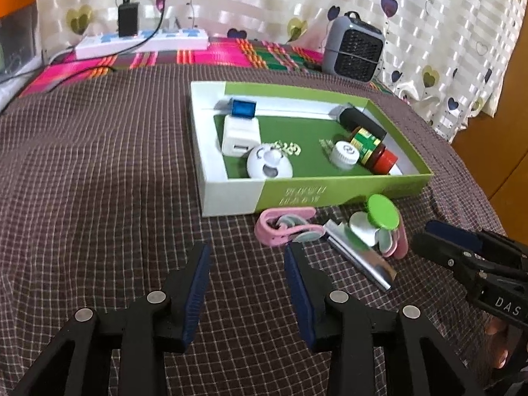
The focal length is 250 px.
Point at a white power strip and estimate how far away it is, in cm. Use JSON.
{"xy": [143, 41], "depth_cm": 35.1}
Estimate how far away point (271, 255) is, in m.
0.16
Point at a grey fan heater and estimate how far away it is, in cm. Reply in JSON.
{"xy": [354, 51], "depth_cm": 36.9}
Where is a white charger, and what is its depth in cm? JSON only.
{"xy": [240, 134], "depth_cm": 20.6}
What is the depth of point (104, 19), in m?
0.38
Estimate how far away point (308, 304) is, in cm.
7.4
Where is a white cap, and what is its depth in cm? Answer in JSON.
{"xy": [344, 154], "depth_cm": 21.9}
